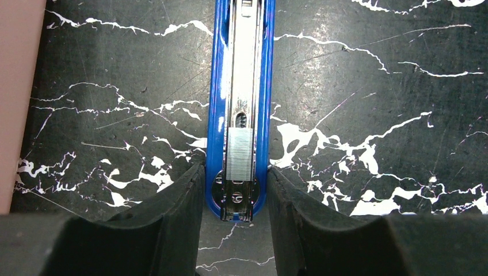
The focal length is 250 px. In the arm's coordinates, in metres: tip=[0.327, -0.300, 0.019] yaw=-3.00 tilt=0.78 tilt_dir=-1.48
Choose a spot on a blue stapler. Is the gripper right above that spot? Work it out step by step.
Blue stapler: pixel (241, 86)
Where the gripper would land: (235, 169)
Gap right in the picture ≈ 0.003 m
Gap up in the picture ≈ 0.048 m
Picture right, in the arm's axes = (cos(yaw), sin(yaw)) = (cos(-3.00), sin(-3.00)) = (-0.990, -0.141)
Picture up, in the arm's axes = (-sin(yaw), cos(yaw)) = (0.141, -0.990)
Move = gap right × picture right + gap up × picture up = 0.003 × (-0.990, -0.141) + 0.048 × (0.141, -0.990) = (0.004, -0.048) m
New position = tip + move = (0.327, -0.300) + (0.004, -0.048) = (0.331, -0.348) m
Distance to move = √(0.004² + (-0.048)²) = 0.048 m
Lined up (within 0.02 m)? 0.048 ≥ 0.02, so no
